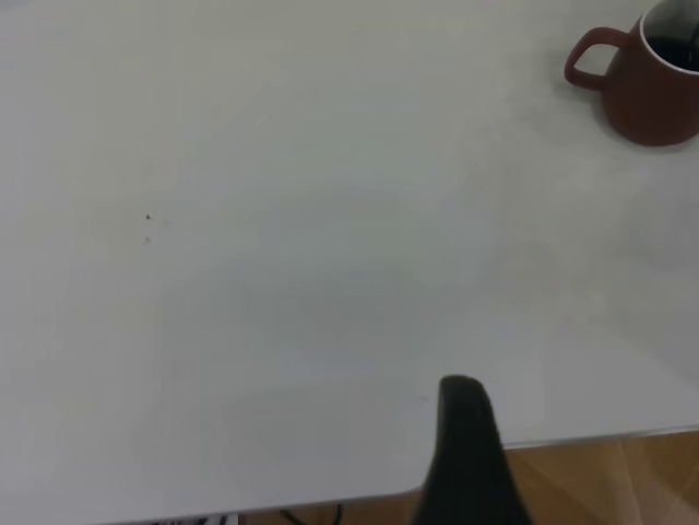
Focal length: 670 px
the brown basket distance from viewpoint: Brown basket not visible
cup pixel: <647, 78>
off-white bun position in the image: Off-white bun not visible
